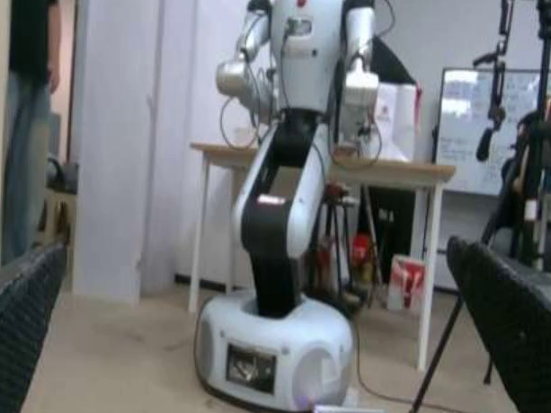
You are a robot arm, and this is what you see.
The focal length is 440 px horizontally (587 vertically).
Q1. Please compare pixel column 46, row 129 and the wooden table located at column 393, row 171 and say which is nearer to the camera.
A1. pixel column 46, row 129

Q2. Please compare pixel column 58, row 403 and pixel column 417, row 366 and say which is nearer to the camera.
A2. pixel column 58, row 403

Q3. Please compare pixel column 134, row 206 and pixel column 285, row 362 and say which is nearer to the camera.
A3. pixel column 285, row 362

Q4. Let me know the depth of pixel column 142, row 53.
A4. 7.1 feet

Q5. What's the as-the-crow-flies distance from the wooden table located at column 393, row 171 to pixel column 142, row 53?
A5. 4.2 feet

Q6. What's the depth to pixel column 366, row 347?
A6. 7.1 feet

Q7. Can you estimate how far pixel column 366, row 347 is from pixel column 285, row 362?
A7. 3.1 feet

